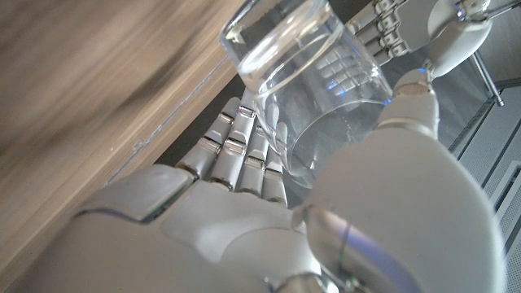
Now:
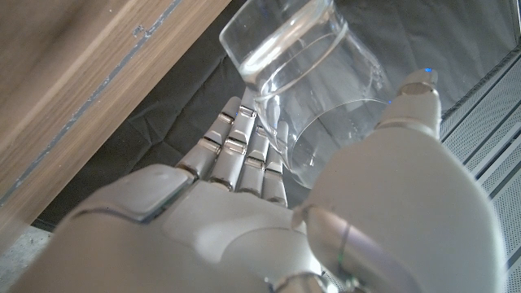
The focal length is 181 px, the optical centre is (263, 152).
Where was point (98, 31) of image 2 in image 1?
[100, 163]
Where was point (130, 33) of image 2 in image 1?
[131, 148]
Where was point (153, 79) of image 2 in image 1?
[153, 159]
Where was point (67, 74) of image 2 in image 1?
[67, 201]
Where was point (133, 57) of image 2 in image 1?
[133, 158]
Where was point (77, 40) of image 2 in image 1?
[80, 177]
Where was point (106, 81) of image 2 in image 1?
[105, 184]
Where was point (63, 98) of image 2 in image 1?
[61, 216]
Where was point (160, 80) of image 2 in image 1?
[160, 155]
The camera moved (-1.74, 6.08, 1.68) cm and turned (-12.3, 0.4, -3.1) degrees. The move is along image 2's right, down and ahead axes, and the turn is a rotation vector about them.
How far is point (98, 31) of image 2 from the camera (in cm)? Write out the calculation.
Match in image 1: (100, 163)
Lens distortion: small, but non-square pixels can throw off triangulation
Depth by eye ≈ 15.7 cm
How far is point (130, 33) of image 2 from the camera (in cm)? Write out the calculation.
Match in image 1: (131, 148)
Lens distortion: small, but non-square pixels can throw off triangulation
Depth by eye ≈ 20.1 cm
